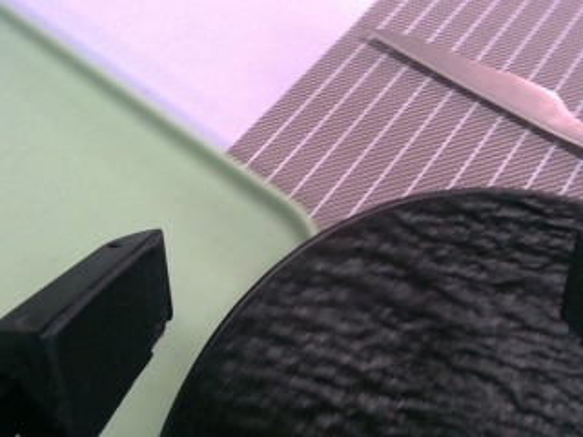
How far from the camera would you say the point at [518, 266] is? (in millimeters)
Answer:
125
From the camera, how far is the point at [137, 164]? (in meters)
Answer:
0.183
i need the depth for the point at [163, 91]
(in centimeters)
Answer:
20.0
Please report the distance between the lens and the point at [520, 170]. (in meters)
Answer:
0.158
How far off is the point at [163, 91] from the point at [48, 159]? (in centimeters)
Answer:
6.0
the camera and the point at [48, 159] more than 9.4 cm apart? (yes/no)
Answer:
yes
